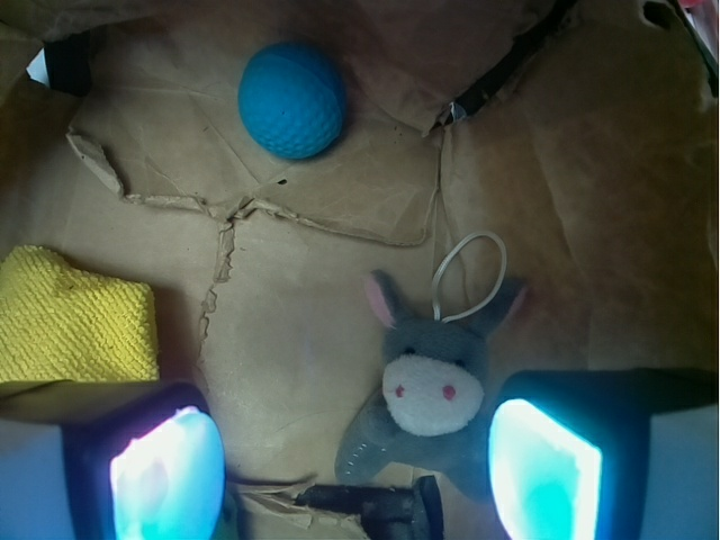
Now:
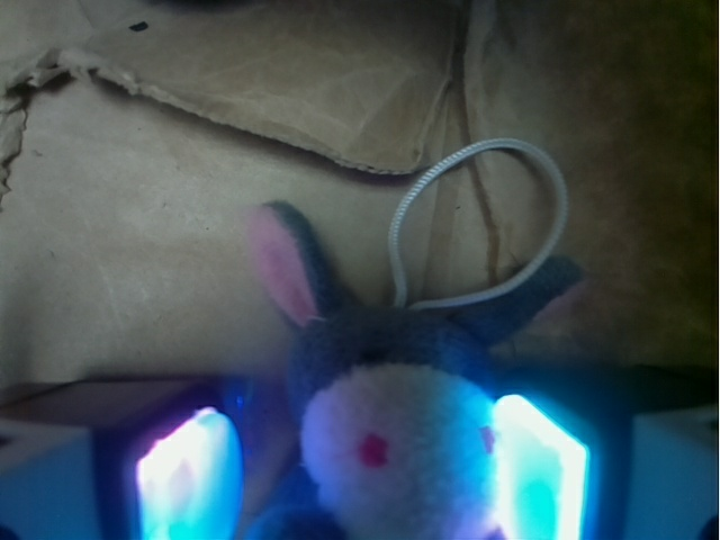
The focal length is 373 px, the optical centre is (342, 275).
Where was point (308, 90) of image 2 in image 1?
[367, 208]
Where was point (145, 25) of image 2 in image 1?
[285, 180]
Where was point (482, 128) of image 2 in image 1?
[454, 216]
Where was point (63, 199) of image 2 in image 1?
[258, 270]
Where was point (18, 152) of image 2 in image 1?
[233, 249]
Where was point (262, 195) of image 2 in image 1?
[349, 260]
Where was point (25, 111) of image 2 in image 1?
[233, 229]
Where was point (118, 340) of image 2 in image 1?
[291, 333]
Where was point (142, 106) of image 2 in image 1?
[289, 222]
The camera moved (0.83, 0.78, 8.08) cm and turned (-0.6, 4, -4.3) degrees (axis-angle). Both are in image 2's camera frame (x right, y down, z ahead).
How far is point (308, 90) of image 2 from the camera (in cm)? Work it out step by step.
Same point in image 1: (367, 208)
Lens distortion: small
Corrected for the turn = (367, 208) rotated by (0.6, -4, 4.3) degrees = (346, 205)
Parallax in y = 205 - 90 = 115 px
Pixels from centre = 205 - 275 = -70 px
Depth = (focal length × move down - pixels from centre × move ahead) / parallax = (373 × 0.78 - (-70) × 8.08) / 115 = (290.94 - (-565.6)) / 115 = 856.54 / 115 = 7.4 cm
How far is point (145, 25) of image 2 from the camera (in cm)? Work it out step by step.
Same point in image 1: (285, 180)
Lens distortion: too large to triangulate
Estimated depth ≈ 7.0 cm
